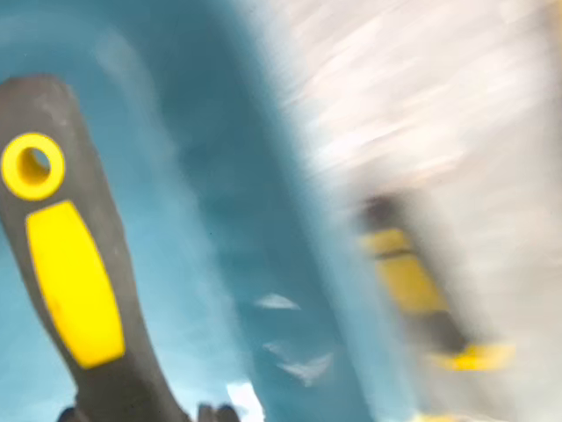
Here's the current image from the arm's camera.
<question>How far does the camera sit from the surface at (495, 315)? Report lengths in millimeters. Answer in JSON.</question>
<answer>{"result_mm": 254}</answer>
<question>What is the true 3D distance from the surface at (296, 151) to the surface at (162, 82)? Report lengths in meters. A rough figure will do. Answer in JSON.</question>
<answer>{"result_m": 0.05}</answer>
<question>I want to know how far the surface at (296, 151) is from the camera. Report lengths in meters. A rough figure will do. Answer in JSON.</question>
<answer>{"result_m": 0.14}</answer>
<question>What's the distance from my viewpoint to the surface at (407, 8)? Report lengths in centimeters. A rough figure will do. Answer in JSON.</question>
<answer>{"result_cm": 23}</answer>
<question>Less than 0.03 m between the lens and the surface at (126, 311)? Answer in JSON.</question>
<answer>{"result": false}</answer>
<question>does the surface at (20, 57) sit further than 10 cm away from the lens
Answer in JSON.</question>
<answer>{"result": true}</answer>
